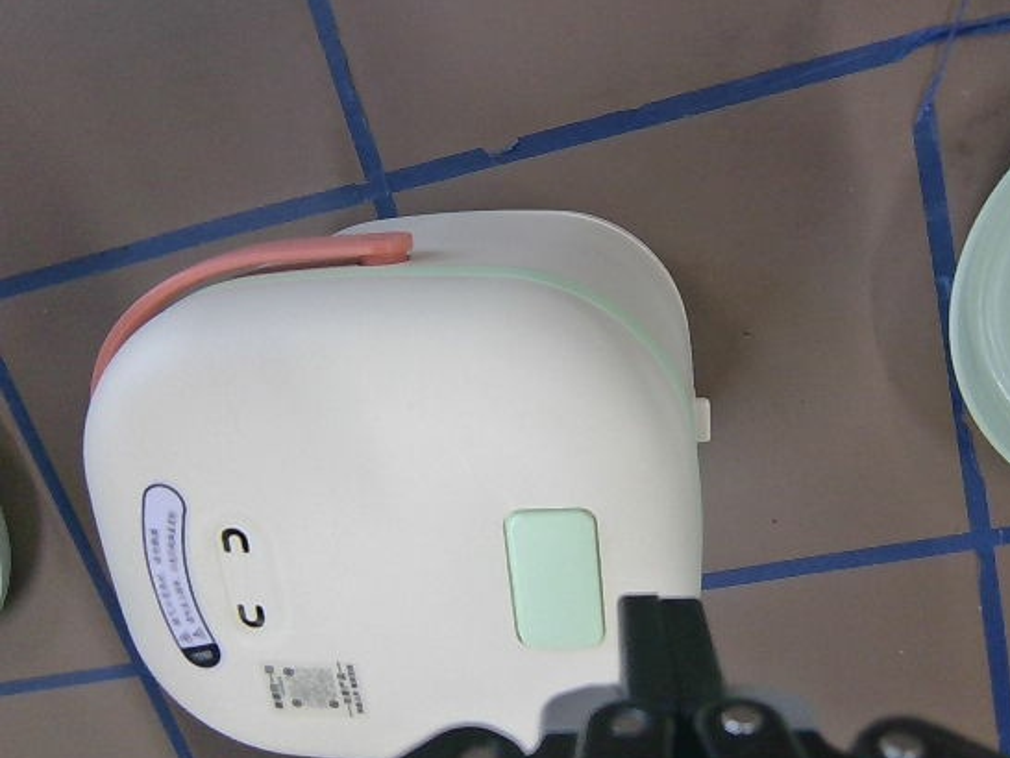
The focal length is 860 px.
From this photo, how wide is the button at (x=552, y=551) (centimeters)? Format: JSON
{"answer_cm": 2.5}
